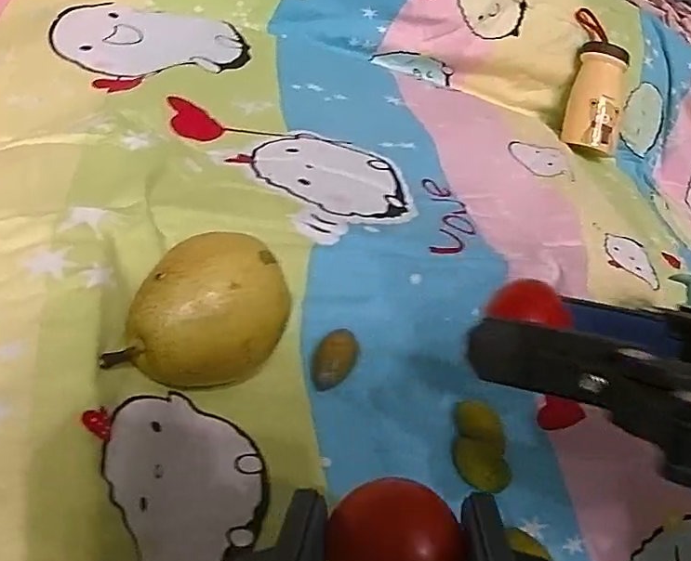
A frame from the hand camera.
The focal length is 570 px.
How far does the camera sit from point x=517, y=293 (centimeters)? Close to 16.8 cm.
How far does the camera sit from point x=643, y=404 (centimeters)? Close to 11.7 cm.
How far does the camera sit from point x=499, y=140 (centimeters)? Close to 52.1 cm.
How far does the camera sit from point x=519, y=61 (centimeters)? Close to 61.8 cm.
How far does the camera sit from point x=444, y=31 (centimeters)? Close to 57.6 cm.
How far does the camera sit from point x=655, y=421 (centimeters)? Close to 11.0 cm.
